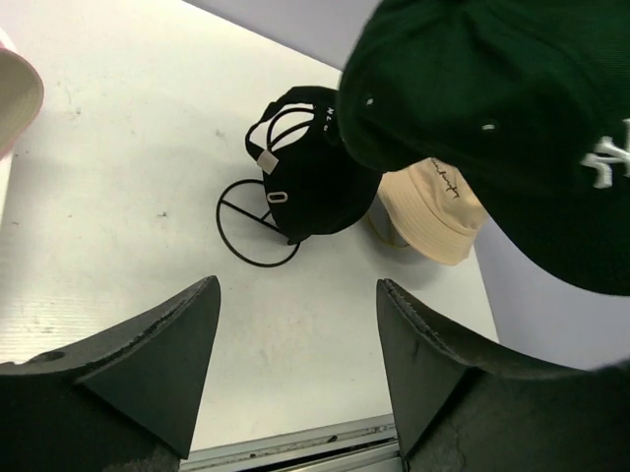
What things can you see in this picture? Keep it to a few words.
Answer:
Hats, a round wire stand, a white surface, gripper fingers
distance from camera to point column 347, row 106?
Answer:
22.4 centimeters
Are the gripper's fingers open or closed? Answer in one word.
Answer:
Open
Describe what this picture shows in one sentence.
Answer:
A robot gripper's two dark fingers point toward a white surface with a black cap by a round wire stand, a beige hat behind it, and a dark green cap close to the camera.
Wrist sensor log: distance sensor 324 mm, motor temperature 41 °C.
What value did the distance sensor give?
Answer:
The distance sensor read 324 mm.
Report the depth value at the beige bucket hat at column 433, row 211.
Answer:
60.2 centimeters
